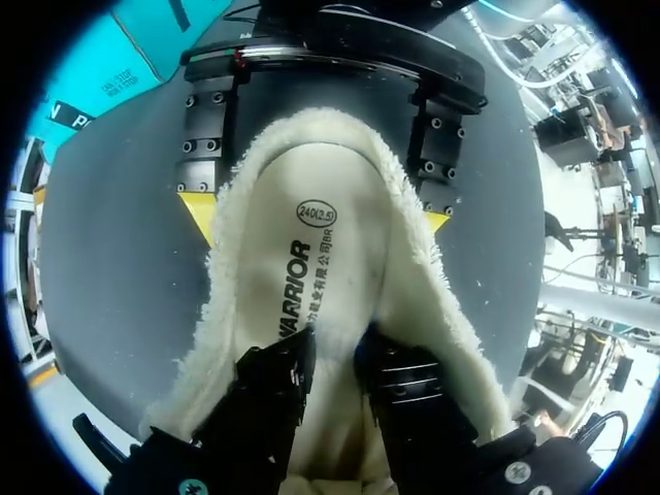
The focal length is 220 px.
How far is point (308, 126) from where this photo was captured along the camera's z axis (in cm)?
9.6

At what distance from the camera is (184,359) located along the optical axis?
11.0cm

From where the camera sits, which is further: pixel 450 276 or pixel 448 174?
pixel 450 276

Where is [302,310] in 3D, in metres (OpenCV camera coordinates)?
(-0.016, 0.027, 0.100)

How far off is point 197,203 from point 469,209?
0.164 meters

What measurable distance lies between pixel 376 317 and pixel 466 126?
0.525ft

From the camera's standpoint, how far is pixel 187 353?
110 millimetres

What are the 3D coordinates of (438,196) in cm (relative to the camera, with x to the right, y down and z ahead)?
(4.7, -2.6, 8.9)

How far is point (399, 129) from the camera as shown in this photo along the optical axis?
0.121m

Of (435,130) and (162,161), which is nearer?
(435,130)

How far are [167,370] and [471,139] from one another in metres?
0.293

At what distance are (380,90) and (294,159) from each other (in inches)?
3.49

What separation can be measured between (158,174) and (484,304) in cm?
25.0

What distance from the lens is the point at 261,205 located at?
0.098m

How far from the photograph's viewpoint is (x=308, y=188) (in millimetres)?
99

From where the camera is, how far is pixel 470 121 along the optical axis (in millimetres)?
130

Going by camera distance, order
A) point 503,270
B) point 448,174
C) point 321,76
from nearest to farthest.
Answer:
point 448,174
point 321,76
point 503,270

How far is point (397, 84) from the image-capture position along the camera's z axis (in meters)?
0.121

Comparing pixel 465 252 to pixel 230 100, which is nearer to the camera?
pixel 230 100

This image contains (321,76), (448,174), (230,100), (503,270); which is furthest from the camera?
(503,270)

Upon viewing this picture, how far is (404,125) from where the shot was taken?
0.399ft

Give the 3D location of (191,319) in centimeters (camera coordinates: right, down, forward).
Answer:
(-9.1, 4.1, 11.0)

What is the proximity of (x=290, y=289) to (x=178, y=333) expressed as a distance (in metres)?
0.090
